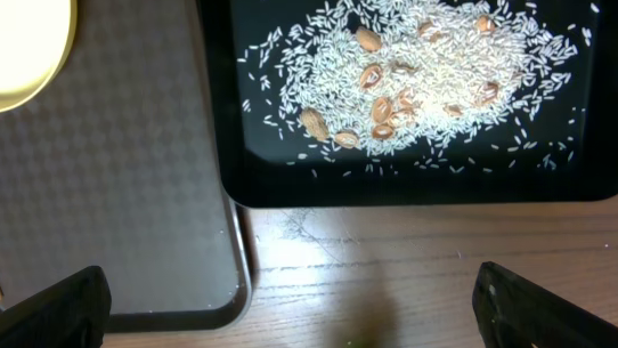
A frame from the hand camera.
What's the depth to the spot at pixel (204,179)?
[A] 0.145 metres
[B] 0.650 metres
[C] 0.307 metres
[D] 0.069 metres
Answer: [C]
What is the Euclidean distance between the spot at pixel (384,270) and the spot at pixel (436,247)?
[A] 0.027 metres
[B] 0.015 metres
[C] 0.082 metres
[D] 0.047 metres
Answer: [D]
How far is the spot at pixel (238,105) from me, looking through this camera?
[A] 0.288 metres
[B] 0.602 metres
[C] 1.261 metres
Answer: [A]
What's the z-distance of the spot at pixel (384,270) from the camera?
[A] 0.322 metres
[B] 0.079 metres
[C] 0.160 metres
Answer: [A]
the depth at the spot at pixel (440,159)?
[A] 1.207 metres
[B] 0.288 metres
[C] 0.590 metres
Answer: [B]
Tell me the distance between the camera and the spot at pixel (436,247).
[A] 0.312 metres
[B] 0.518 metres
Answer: [A]
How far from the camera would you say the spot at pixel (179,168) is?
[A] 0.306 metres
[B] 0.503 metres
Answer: [A]
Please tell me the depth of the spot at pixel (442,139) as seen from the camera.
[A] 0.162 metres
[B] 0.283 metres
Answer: [B]
